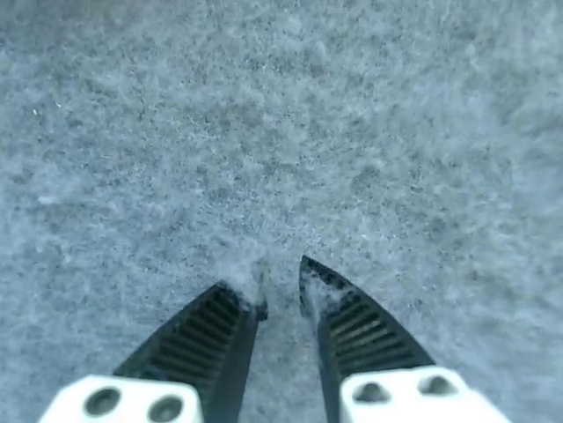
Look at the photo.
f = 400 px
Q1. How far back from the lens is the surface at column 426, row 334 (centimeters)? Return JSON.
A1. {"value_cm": 13.0}

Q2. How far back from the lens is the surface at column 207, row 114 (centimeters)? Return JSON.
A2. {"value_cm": 13.6}

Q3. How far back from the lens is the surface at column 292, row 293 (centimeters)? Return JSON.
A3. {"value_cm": 13.2}

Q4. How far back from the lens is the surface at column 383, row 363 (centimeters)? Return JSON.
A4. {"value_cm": 8.3}

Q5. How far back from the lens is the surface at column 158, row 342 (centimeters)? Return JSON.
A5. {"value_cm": 8.5}

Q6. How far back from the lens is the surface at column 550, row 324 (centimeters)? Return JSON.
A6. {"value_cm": 12.9}

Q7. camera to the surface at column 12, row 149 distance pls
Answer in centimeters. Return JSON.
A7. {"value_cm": 13.7}

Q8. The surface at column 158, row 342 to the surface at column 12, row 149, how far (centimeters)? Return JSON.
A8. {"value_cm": 9.7}

